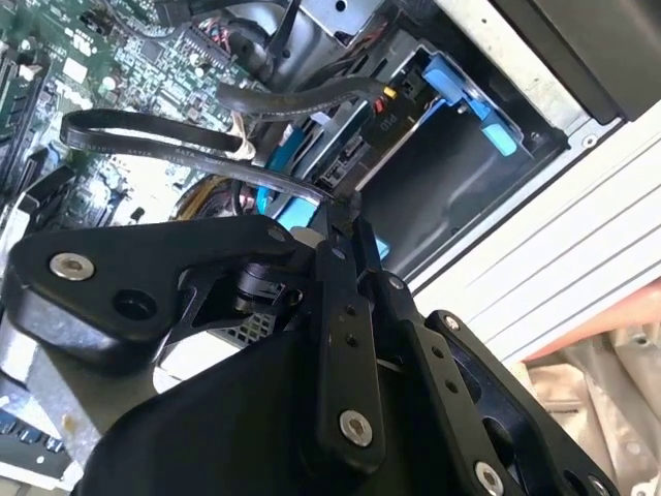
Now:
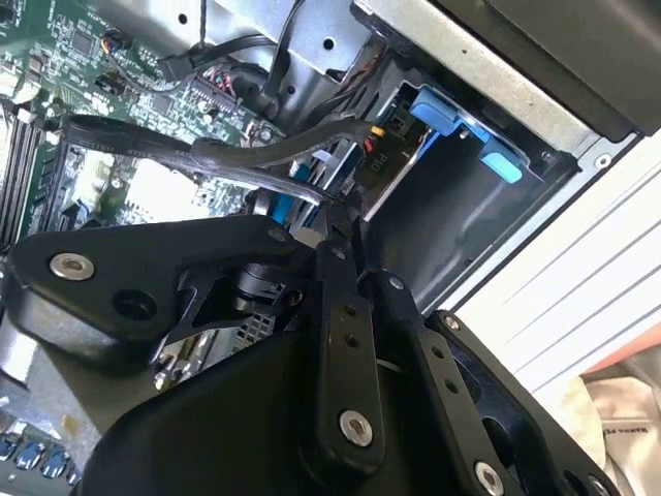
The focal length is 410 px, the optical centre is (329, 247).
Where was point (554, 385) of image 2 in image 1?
hidden
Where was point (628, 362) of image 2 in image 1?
[565, 350]
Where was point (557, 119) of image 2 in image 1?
[556, 96]
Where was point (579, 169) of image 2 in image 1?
[568, 147]
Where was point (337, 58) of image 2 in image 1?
[347, 21]
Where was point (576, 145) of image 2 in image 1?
[569, 123]
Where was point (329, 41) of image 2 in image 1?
[341, 3]
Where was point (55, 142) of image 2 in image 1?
[29, 77]
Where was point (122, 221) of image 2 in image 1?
[94, 173]
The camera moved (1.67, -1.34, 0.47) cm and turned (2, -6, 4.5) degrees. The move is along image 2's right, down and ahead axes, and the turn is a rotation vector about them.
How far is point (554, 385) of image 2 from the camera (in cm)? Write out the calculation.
Match in image 1: hidden, so can't triangulate
Depth ≈ 44.5 cm
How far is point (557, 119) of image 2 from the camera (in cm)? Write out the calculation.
Match in image 1: (556, 96)
Lens distortion: small
Corrected for the turn = (556, 96) rotated by (-2, 6, -4.5) degrees = (599, 83)
Disparity in x = 599 - 557 = 42 px
Pixels from centre = 599 - 329 = 270 px
Depth = (focal length · move right - pixels from centre · move ahead) / disparity = (410 · 1.67 - 270 · 0.47) / 42 = (684.7 - 126.9) / 42 = 557.8 / 42 = 13.3 cm
